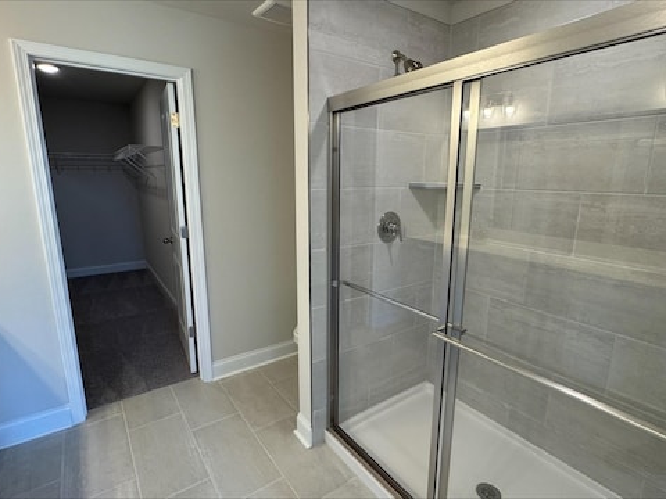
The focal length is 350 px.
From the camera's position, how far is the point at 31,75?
1.69 m

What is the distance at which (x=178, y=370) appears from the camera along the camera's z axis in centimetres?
263

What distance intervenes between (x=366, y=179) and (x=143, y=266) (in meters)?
4.76

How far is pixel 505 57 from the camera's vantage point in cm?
100

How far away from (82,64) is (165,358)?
206 centimetres

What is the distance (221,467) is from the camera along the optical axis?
1785 mm

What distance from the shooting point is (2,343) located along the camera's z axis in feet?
5.99

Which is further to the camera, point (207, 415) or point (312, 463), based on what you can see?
point (207, 415)

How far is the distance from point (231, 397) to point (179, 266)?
972mm

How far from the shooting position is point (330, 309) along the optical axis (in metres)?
1.83

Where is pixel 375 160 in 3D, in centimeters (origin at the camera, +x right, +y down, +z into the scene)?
(22, -47, 185)

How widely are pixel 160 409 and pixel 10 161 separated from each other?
159 cm

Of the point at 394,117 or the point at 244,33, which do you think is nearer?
the point at 394,117

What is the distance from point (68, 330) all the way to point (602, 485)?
112 inches

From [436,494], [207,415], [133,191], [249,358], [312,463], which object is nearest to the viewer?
[436,494]

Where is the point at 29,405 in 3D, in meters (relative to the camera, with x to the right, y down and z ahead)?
(-1.67, 0.86, 1.95)

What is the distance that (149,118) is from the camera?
368 cm

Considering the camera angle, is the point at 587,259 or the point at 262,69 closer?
the point at 587,259

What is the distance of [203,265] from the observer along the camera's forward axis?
2336 millimetres

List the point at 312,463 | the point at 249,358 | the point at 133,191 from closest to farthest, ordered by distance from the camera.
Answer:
the point at 312,463 < the point at 249,358 < the point at 133,191

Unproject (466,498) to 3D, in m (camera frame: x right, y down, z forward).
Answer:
(0.62, 1.15, 1.62)

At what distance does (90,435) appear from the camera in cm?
199

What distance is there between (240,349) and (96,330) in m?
1.60
